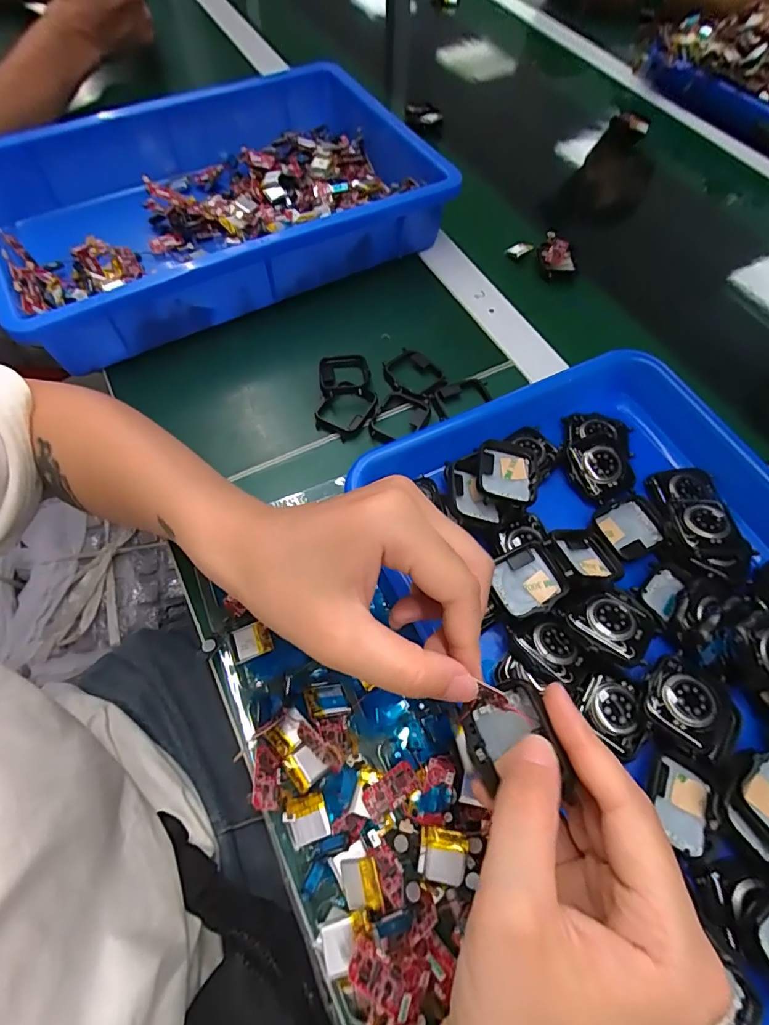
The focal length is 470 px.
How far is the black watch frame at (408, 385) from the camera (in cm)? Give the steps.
Endpoints: (397, 355), (429, 396)
Real size: about 4.1 cm
Apparent size = sqrt((429 - 397)^2 + (396 - 355)^2) = 52 px
Distance = focal length * real size / apparent size = 470 * 4.1 / 52 = 37.1 cm
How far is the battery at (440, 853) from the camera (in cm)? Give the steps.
Endpoints: (443, 828), (443, 885)
Real size: about 2.6 cm
Apparent size = 885 - 828 = 57 px
Distance = focal length * real size / apparent size = 470 * 2.6 / 57 = 21.4 cm
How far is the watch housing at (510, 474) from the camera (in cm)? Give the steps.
Endpoints: (506, 442), (506, 502)
Real size: about 3.6 cm
Apparent size = 502 - 442 = 60 px
Distance = focal length * real size / apparent size = 470 * 3.6 / 60 = 28.2 cm
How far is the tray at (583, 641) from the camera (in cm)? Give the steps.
Endpoints: (358, 459), (768, 1024)
Real size: about 39.4 cm
Apparent size = sqrt((768 - 358)^2 + (1024 - 459)^2) = 698 px
Distance = focal length * real size / apparent size = 470 * 39.4 / 698 = 26.5 cm
